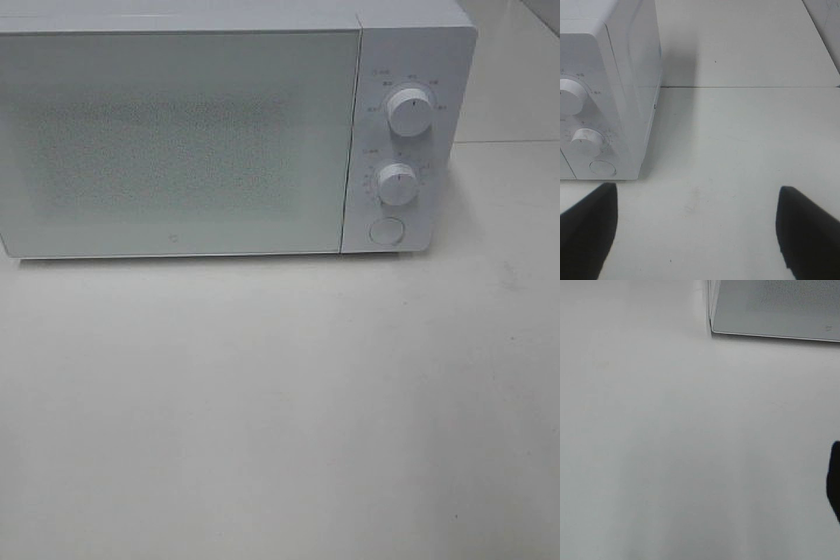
fingertips to the microwave at pixel (818, 282), forward component along the gripper's axis only?
=> The microwave at pixel (818, 282) is 37.7 centimeters ahead.
Need the vertical delta between the gripper's pointing axis and the microwave at pixel (818, 282) in end-effector coordinates.
=> 2.8 centimeters up in the wrist view.
How far is the microwave at pixel (818, 282) laterally from where the fingertips are?
=> Just about 17.5 centimeters right.
